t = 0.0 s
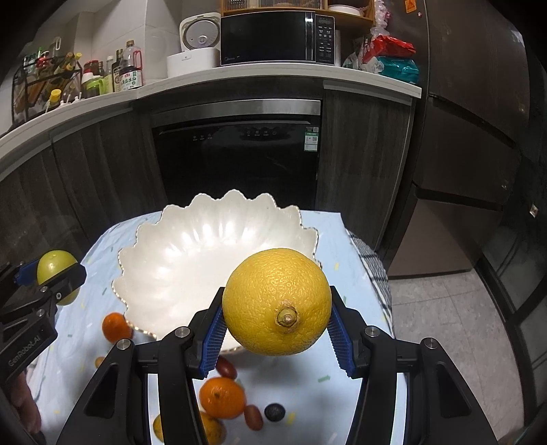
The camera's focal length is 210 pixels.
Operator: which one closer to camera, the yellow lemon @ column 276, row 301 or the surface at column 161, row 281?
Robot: yellow lemon @ column 276, row 301
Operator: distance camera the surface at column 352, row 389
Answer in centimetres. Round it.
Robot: 17
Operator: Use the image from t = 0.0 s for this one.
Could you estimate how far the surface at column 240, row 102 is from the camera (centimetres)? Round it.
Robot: 56
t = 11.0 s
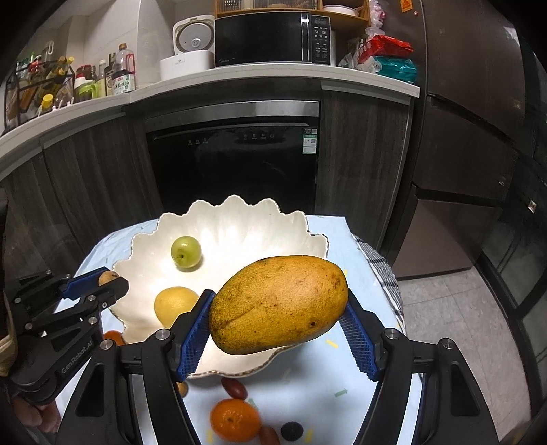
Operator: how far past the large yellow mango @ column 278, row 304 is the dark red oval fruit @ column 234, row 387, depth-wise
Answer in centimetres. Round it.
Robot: 8
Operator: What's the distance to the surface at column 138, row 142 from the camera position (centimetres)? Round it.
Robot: 58
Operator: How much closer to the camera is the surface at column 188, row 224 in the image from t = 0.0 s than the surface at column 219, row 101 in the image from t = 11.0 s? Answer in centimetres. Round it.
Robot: 18
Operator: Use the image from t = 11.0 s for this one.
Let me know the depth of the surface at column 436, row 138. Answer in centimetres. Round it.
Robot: 49
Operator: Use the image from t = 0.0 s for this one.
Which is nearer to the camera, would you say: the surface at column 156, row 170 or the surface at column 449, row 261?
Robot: surface at column 156, row 170
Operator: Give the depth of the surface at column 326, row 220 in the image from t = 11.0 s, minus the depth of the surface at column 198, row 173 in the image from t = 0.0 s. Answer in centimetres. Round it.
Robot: -32
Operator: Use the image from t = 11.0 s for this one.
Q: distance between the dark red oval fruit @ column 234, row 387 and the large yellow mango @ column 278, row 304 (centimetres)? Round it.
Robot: 15
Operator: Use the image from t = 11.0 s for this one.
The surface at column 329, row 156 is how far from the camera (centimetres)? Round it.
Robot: 65
